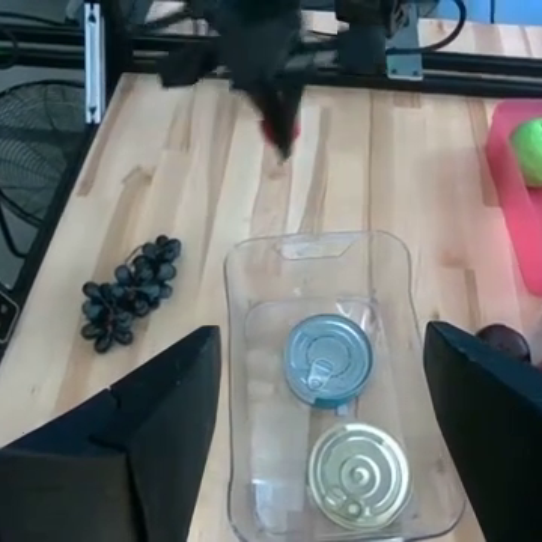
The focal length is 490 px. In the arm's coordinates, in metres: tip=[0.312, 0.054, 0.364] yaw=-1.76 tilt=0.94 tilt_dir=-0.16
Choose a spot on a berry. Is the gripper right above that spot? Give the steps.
Berry: at (273, 131)
Spot straight below the gripper: (318, 526)
Error right in the picture ≈ -0.032 m
Error up in the picture ≈ 0.293 m
Picture right, in the arm's axes = (cos(yaw), sin(yaw)) = (cos(-1.76), sin(-1.76)) = (-0.188, -0.982)
Picture up, in the arm's axes = (-sin(yaw), cos(yaw)) = (0.982, -0.188)
Move = error right × picture right + error up × picture up = -0.032 × (-0.188, -0.982) + 0.293 × (0.982, -0.188) = (0.294, -0.024) m
New position = tip + move = (0.312, 0.054) + (0.294, -0.024) = (0.606, 0.030) m
Distance to move = √(0.294² + (-0.024)²) = 0.295 m
Lined up (within 0.02 m)? 0.295 ≥ 0.02, so no
